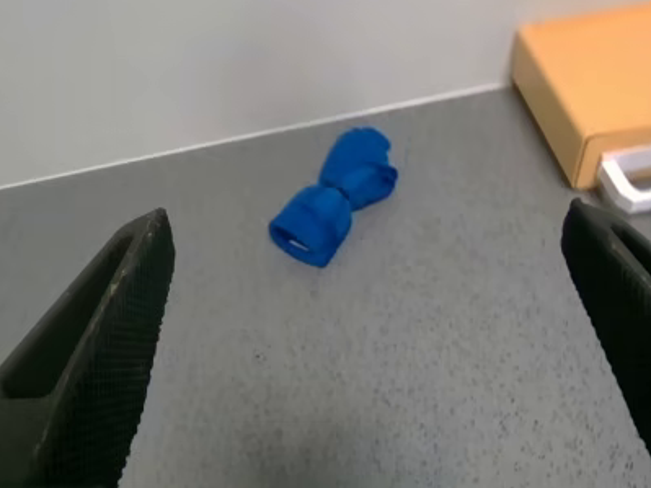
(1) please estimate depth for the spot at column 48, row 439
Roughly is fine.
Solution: 7 centimeters
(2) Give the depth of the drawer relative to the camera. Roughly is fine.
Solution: 55 centimeters
